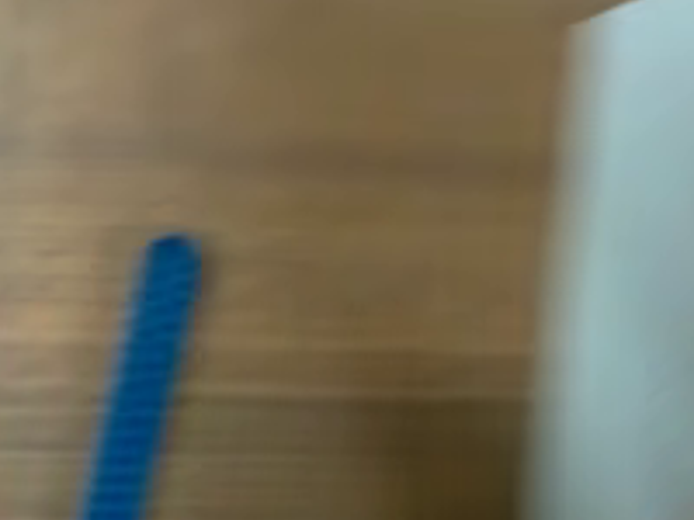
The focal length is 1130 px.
Taking depth into account, the surface at (x=595, y=71) and the surface at (x=213, y=407) are 4.6 in apart.
Taking depth into account, the surface at (x=255, y=514) and the surface at (x=320, y=396) are 1.3 in apart.
Taking depth into account, the surface at (x=251, y=15) and the surface at (x=216, y=240) are 2.0 in apart.
The surface at (x=345, y=39) lies at roughly 10.3 in from the camera.
The surface at (x=251, y=15) lies at roughly 10.1 in from the camera.
From the lens, the surface at (x=255, y=514) is about 10.4 in away.
From the viewpoint of this photo, the surface at (x=216, y=240) is 10.2 in away.
Measured from the camera, the surface at (x=320, y=396) is 10.5 in away.
